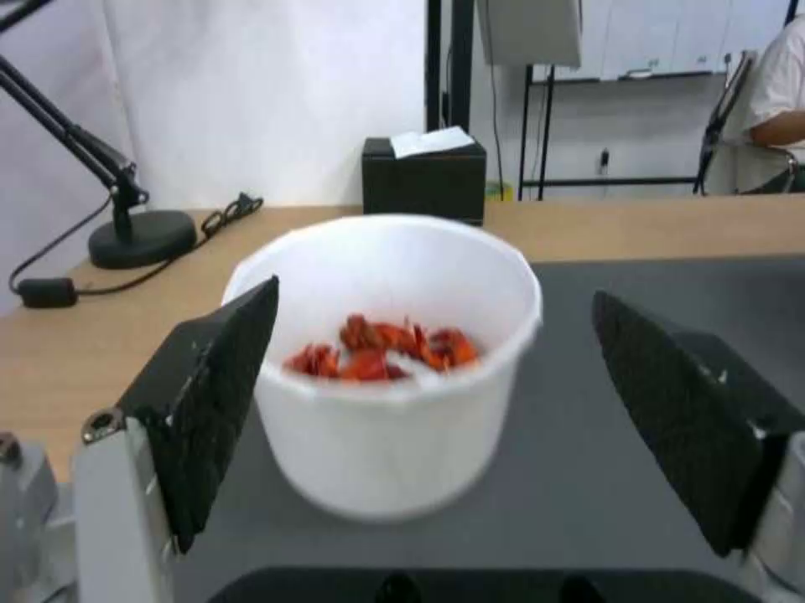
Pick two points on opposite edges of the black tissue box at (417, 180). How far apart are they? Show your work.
Real size ≈ 19.8 cm
Edge pixels: (362, 178), (485, 184)
Apparent size = √((485 - 362)² + (184 - 178)²) = 123 px
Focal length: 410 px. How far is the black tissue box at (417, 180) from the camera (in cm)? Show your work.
Depth = focal length · real size / apparent size = 410 · 19.8 / 123 = 66.0 cm
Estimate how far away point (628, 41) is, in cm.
268.5
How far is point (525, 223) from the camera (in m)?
0.711
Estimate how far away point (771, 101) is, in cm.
167.4
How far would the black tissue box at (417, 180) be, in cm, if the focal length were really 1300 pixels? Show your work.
Depth = focal length · real size / apparent size = 1300 · 19.8 / 123 = 209.3 cm
